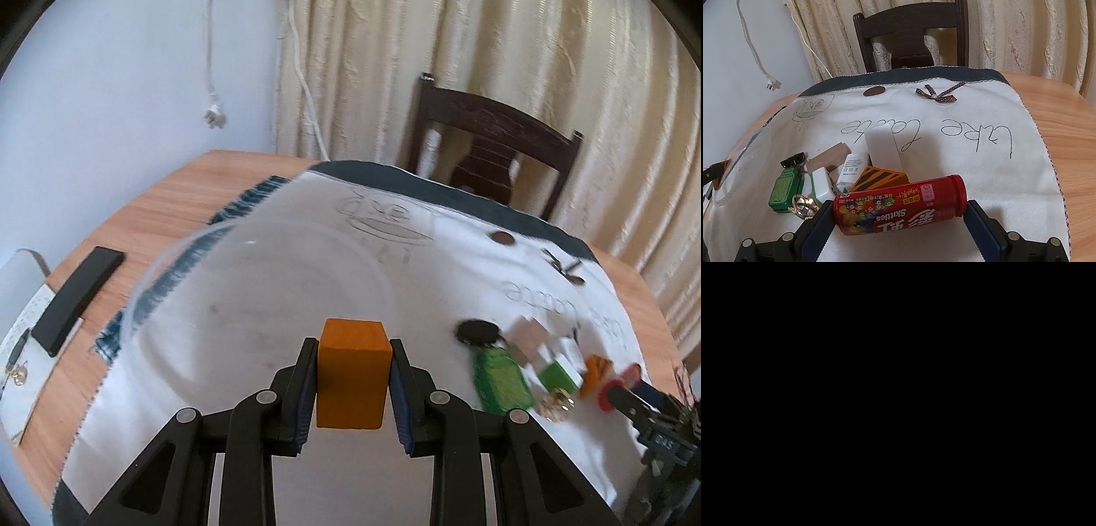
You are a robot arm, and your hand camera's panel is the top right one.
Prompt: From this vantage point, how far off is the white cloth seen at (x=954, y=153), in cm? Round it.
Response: 18 cm

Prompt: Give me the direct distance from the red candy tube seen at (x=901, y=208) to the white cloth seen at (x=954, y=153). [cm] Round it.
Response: 10 cm

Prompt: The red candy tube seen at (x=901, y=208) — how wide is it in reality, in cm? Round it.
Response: 3 cm

